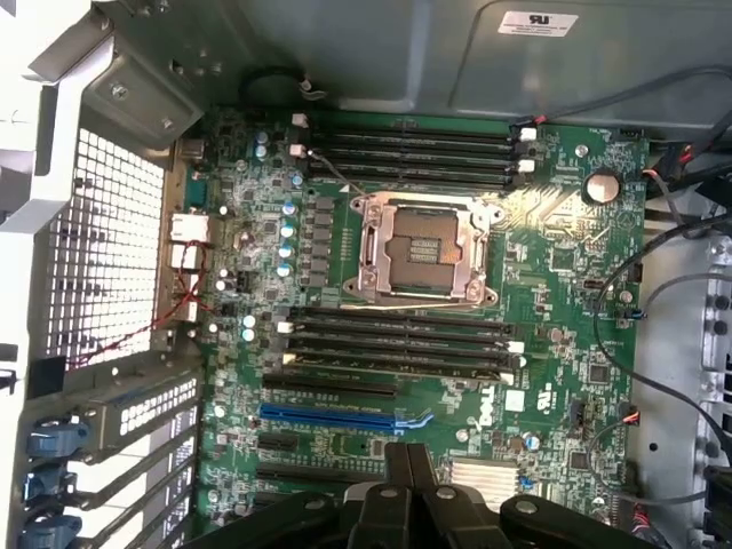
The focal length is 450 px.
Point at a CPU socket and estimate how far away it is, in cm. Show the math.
Location: (423, 240)
Edge pixels: (360, 245), (486, 256)
Apparent size = √((486 - 360)² + (256 - 245)²) = 126 px
Actual size ≈ 8.3 cm
Depth = focal length × actual size / apparent size = 450 × 8.3 / 126 = 29.6 cm
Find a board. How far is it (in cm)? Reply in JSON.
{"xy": [555, 243], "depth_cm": 29.6}
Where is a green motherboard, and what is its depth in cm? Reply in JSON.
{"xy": [486, 371], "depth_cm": 29.2}
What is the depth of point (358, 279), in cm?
29.9
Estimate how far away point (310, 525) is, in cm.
9.3
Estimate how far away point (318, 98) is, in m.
0.291
